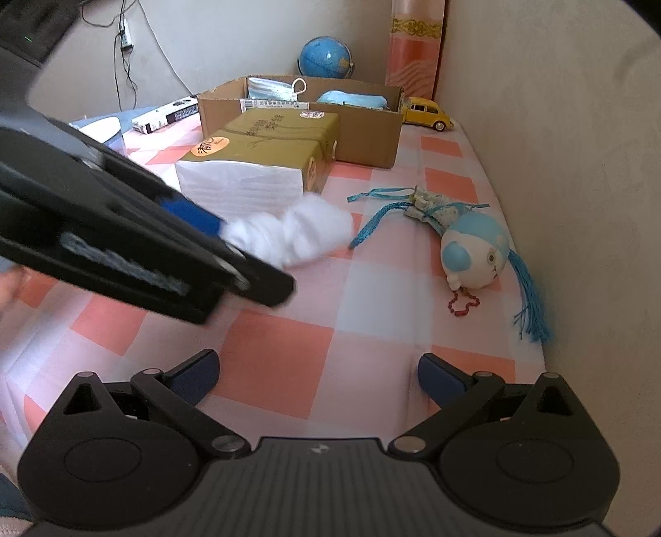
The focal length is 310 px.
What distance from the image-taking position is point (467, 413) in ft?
0.21

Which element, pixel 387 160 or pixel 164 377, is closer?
pixel 164 377

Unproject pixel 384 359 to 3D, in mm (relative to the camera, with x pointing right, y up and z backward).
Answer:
(33, -40, -155)

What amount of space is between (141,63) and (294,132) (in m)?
1.63

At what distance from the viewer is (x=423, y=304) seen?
7.13 inches

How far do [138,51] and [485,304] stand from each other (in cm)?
181.3

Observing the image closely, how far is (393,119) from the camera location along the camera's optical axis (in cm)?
25.9

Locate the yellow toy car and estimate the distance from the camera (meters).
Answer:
(426,113), 0.401 meters

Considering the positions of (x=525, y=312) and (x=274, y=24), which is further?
(x=274, y=24)

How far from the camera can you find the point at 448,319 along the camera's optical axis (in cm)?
17.4

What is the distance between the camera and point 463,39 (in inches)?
17.03

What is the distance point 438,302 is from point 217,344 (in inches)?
5.23

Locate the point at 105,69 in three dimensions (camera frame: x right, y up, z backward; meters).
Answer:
(-1.219, 1.210, -1.084)

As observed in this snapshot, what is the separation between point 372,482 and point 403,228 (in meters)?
0.21

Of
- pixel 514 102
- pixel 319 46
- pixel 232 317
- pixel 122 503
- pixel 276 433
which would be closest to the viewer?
pixel 122 503

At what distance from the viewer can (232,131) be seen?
21.9 cm

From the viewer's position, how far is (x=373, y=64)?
1.02 meters

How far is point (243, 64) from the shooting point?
1.10 metres
